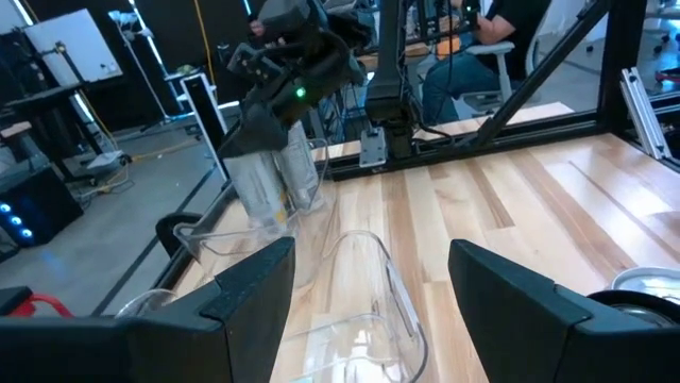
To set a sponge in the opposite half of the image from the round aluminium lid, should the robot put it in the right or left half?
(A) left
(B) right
A
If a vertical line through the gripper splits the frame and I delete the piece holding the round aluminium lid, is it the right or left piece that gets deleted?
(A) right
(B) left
A
